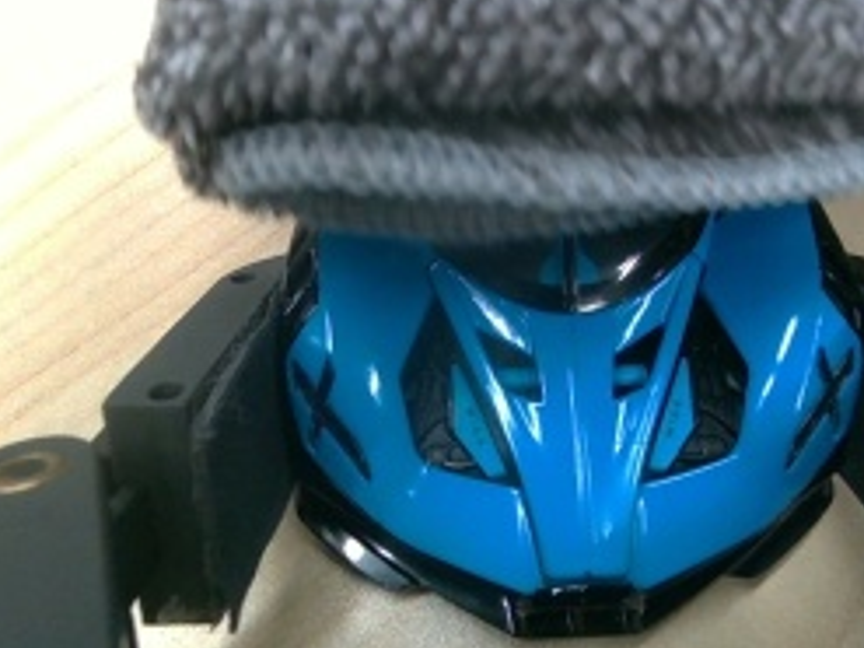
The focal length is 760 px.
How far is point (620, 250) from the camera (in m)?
0.082
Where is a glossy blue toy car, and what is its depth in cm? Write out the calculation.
Location: (575, 394)
Opposite edges: (298, 440), (850, 412)
Size in pixels = sqrt((850 - 298)^2 + (440 - 412)^2) = 553 px
True size ≈ 5.7 cm
Distance = focal length * true size / size in pixels = 760 * 5.7 / 553 = 7.8 cm
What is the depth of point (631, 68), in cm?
7.0
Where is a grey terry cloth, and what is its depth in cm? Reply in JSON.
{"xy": [508, 36], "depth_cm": 6.8}
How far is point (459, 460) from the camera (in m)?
0.076
